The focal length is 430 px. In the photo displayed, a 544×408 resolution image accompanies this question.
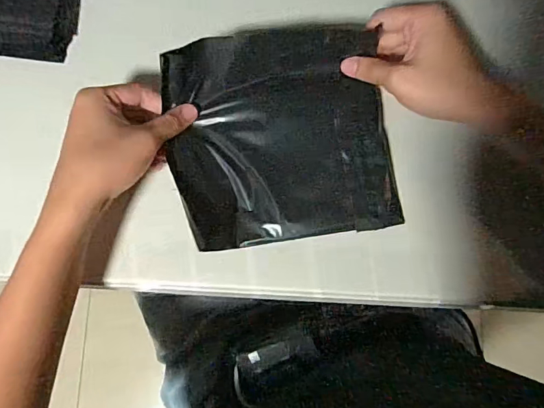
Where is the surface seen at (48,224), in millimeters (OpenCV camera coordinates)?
(-167, 16, 322)

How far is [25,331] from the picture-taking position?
311mm

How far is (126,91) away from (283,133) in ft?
0.47

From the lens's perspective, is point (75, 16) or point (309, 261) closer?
point (309, 261)

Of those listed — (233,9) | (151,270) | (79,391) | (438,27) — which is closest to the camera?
(438,27)

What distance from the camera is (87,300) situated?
1107 millimetres

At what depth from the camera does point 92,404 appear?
1088 mm

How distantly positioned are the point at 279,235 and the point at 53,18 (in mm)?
312

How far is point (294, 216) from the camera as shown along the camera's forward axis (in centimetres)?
38.7

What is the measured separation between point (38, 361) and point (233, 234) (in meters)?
0.18

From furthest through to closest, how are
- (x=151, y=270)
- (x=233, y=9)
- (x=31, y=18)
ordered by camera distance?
(x=233, y=9) → (x=31, y=18) → (x=151, y=270)

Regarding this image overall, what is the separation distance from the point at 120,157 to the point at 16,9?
22.4cm

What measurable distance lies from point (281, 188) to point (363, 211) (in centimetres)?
7.7

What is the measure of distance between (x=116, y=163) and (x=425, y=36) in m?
0.27

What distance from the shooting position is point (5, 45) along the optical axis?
16.85 inches

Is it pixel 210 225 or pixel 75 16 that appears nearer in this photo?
pixel 210 225

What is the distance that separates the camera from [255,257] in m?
0.39

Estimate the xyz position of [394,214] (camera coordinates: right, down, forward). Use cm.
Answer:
(11.1, 1.0, 38.8)

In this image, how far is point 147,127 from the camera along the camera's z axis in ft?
1.19

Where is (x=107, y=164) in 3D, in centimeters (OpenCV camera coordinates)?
(-12.9, -3.1, 33.7)

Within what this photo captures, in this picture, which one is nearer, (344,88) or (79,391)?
(344,88)

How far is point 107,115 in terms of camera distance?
34.9 cm

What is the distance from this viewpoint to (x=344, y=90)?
387 millimetres
